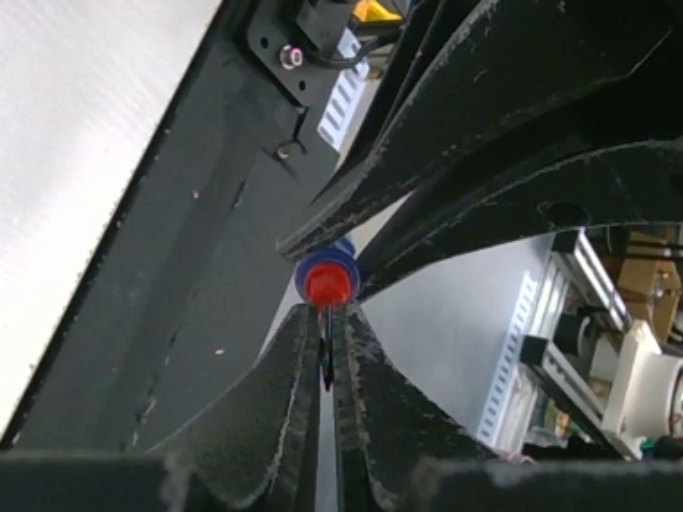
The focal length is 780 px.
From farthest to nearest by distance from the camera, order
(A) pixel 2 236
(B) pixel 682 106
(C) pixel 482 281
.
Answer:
(C) pixel 482 281
(A) pixel 2 236
(B) pixel 682 106

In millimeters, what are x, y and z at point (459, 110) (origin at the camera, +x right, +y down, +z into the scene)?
(23, -29, 154)

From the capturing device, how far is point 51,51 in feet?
1.071

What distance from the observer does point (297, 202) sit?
47.4cm

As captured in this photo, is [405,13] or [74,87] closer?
[74,87]

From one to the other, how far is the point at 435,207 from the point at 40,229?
216 mm

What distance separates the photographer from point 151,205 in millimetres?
383

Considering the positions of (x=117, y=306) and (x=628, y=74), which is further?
(x=117, y=306)

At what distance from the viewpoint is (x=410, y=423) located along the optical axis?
88 millimetres

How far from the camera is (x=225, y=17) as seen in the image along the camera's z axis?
0.406 m

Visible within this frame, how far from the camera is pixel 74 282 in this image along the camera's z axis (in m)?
0.352

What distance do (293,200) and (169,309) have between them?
11.0 centimetres

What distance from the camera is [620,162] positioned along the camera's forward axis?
149 millimetres

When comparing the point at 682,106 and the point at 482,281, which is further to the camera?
the point at 482,281

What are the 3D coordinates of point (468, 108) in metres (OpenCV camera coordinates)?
(0.025, -0.029, 0.154)

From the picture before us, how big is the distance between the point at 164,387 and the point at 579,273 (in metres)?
0.584

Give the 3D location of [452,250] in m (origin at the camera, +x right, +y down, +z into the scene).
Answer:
(0.026, -0.001, 0.185)

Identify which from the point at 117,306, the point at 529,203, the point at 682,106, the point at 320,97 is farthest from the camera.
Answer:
the point at 320,97

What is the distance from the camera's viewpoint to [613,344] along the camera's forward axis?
39.05 inches

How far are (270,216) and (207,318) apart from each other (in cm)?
7.2

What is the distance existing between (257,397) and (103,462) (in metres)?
0.062

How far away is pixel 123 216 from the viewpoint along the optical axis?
37.0 centimetres

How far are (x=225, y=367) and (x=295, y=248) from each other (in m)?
0.259
